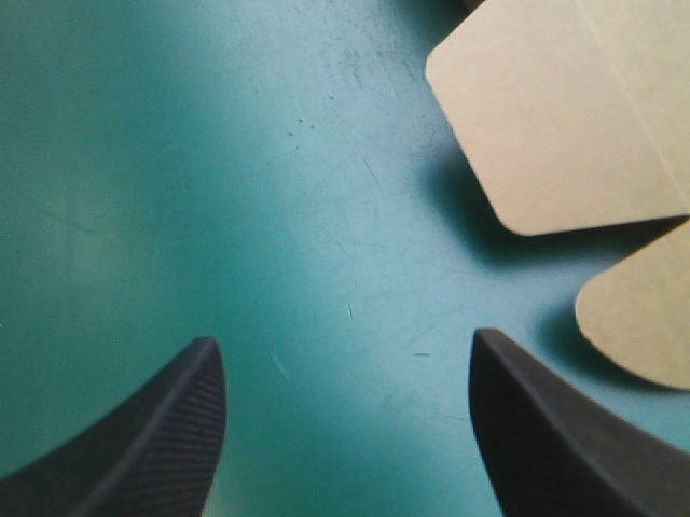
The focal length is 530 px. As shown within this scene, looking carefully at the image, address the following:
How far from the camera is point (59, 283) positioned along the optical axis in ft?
1.186

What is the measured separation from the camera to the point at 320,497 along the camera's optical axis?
11.83 inches

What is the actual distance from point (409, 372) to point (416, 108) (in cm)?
18.8

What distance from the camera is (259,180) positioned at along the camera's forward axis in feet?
1.238

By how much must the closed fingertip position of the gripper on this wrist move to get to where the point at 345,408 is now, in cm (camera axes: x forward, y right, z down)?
(19.6, 0.1, 7.3)

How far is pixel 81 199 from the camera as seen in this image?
0.383m

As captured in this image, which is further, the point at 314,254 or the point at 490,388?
the point at 314,254

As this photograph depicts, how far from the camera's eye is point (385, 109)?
39.0cm

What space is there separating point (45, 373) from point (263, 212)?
0.170m

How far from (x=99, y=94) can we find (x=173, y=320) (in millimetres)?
196

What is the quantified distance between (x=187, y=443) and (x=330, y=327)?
0.241 metres

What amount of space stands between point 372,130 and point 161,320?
194mm

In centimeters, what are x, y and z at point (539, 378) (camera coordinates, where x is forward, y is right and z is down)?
(9.3, 3.4, 2.5)

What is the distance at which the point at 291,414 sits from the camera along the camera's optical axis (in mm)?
318

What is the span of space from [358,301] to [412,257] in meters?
0.045

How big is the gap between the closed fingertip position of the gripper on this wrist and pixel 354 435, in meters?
0.209

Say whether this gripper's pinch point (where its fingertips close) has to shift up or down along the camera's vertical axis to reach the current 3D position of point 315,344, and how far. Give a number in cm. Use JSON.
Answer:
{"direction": "down", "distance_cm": 3.8}

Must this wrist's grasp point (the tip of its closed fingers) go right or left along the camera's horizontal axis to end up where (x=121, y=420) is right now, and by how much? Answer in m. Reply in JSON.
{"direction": "left", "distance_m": 0.036}

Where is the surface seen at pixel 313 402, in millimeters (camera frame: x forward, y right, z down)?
(319, -16, 102)

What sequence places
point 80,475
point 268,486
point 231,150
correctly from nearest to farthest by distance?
1. point 80,475
2. point 268,486
3. point 231,150

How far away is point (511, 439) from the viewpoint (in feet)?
0.310

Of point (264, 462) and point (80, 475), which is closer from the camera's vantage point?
point (80, 475)

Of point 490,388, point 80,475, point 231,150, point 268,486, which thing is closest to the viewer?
point 80,475

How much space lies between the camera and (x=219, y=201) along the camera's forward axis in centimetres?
37.4

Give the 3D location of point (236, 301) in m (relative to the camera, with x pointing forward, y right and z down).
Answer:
(0.346, -0.067, 0.045)

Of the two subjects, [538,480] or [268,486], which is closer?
[538,480]

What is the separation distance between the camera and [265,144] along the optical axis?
0.387 m
